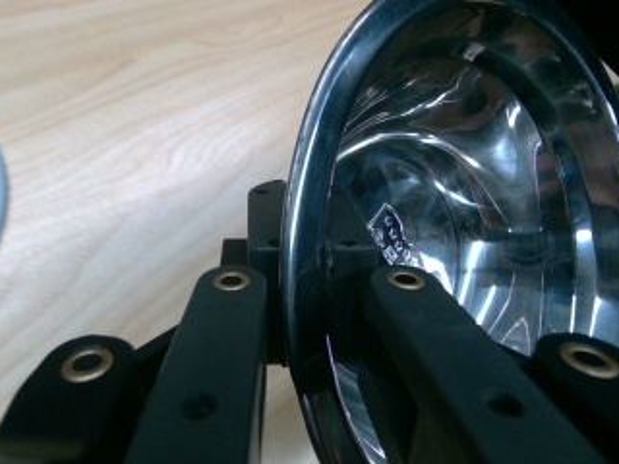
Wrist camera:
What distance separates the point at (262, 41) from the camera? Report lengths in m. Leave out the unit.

0.293

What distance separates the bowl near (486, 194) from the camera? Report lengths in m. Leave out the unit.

0.178

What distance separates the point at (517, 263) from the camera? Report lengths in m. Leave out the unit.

0.181

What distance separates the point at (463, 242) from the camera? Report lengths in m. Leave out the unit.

0.180

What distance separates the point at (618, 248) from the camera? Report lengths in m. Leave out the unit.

0.169

